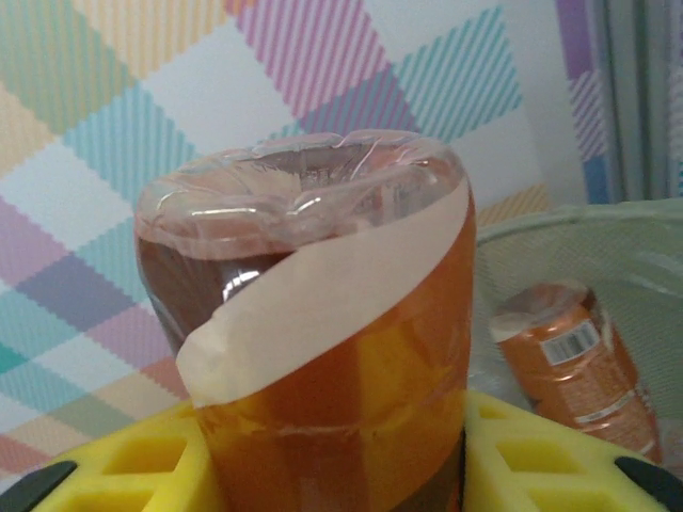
real distance the brown bottle at column 321, row 352 to point column 366, row 86 = 31.8 centimetres
the brown bottle at column 321, row 352 vs the bin at column 598, row 223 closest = The brown bottle
range to the orange bottle at column 571, row 363 = 21.0 centimetres
depth to point column 255, row 77 = 32.5 centimetres
